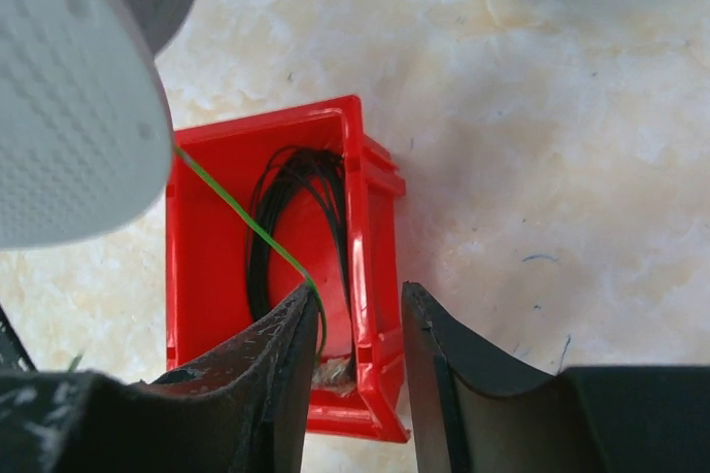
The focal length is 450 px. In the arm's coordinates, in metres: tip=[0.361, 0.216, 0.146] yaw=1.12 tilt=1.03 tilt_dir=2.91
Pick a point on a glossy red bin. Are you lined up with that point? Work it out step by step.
Glossy red bin: at (232, 145)
Spot straight below the gripper: (435, 288)
Error right in the image ~ -0.100 m
Error up in the image ~ 0.078 m
Image right, in the arm's axes = (cos(yaw), sin(yaw)) = (cos(1.12), sin(1.12)) = (0.436, 0.900)
Image up, in the arm's axes = (-sin(yaw), cos(yaw)) = (-0.900, 0.436)
Move = error right * image right + error up * image up = -0.100 * (0.436, 0.900) + 0.078 * (-0.900, 0.436) = (-0.114, -0.056) m
Target = tip + move = (0.361, 0.216) + (-0.114, -0.056) = (0.247, 0.160) m
Distance to move = sqrt((-0.114)**2 + (-0.056)**2) = 0.127 m
Lined up (within 0.02 m)? 0.127 >= 0.02, so no
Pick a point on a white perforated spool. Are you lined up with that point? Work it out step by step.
White perforated spool: at (56, 130)
Spot straight below the gripper: (435, 288)
Error right in the image ~ -0.031 m
Error up in the image ~ 0.030 m
Image right, in the arm's axes = (cos(yaw), sin(yaw)) = (cos(1.12), sin(1.12)) = (0.436, 0.900)
Image up, in the arm's axes = (-sin(yaw), cos(yaw)) = (-0.900, 0.436)
Move = error right * image right + error up * image up = -0.031 * (0.436, 0.900) + 0.030 * (-0.900, 0.436) = (-0.041, -0.015) m
Target = tip + move = (0.361, 0.216) + (-0.041, -0.015) = (0.320, 0.201) m
Distance to move = sqrt((-0.041)**2 + (-0.015)**2) = 0.044 m
Lined up (within 0.02 m)? 0.044 >= 0.02, so no
